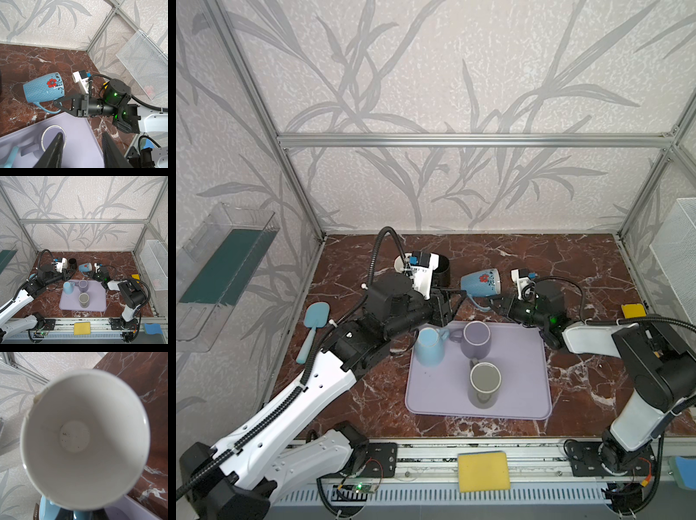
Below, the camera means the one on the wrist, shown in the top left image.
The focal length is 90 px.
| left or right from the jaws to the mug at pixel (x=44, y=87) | left |
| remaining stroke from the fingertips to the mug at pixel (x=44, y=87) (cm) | 16.9 |
